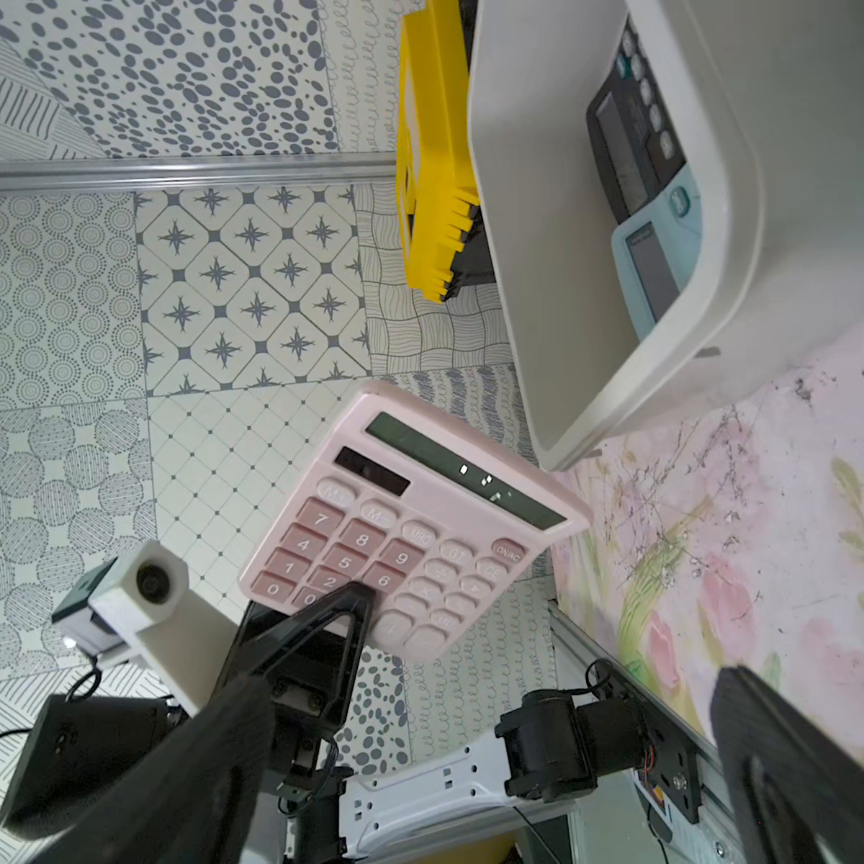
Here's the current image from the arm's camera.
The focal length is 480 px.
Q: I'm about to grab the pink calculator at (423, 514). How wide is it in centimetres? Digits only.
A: 11.3
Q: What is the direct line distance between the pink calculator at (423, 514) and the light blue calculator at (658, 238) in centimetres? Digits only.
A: 21.4
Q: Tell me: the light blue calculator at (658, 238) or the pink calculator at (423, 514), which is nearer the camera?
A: pink calculator
